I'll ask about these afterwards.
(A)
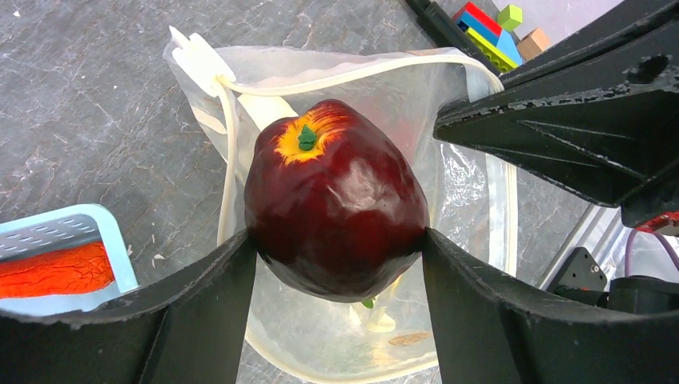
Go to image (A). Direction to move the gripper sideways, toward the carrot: left.
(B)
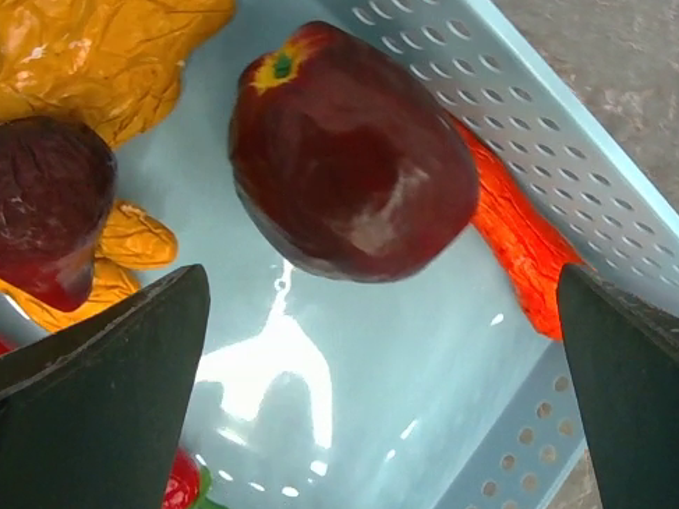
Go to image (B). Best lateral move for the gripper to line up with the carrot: right.
